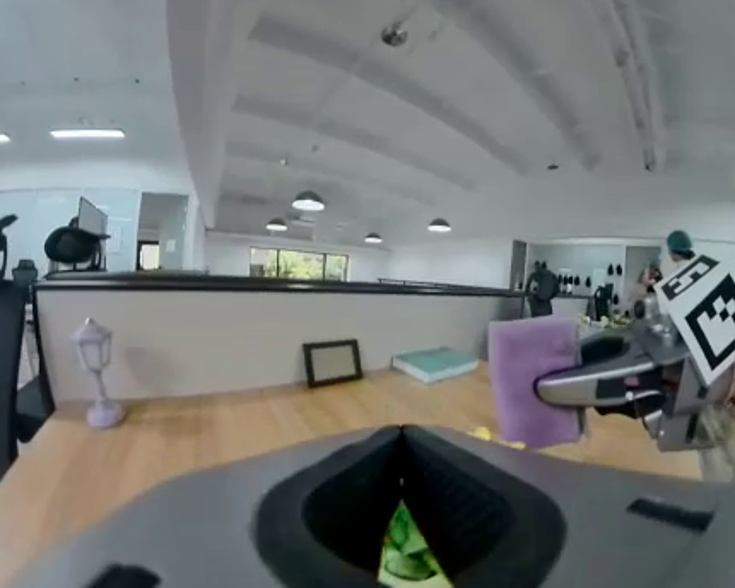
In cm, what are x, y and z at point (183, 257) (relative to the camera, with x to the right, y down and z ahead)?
(-335.4, -66.7, 423.1)

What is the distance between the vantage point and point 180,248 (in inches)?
164.70

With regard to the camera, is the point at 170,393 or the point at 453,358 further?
the point at 453,358

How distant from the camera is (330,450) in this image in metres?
0.09

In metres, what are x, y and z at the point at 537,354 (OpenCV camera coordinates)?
(0.144, 0.052, 0.188)

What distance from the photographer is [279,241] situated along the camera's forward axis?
6182 millimetres

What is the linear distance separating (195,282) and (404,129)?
440.6 cm

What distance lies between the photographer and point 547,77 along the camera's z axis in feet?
6.95

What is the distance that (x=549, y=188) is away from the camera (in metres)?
4.41

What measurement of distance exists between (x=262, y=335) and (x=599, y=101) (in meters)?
4.43

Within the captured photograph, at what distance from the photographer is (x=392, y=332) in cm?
80.2

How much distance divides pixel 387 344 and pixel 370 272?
239.64 inches

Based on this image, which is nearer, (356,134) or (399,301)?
(399,301)

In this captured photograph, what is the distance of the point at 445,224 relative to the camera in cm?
578.5

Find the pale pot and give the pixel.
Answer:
(411, 575)

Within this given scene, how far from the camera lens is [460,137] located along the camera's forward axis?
12.710 feet

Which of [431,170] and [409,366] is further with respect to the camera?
[431,170]

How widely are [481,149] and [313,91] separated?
3.04 metres
